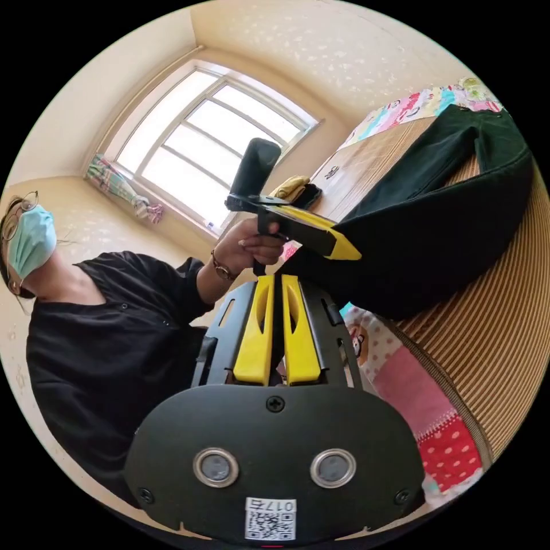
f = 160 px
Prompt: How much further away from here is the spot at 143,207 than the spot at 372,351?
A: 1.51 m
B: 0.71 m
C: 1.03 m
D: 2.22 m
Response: C

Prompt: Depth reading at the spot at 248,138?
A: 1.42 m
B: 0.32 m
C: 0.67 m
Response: A

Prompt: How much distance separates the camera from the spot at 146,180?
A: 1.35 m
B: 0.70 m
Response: A

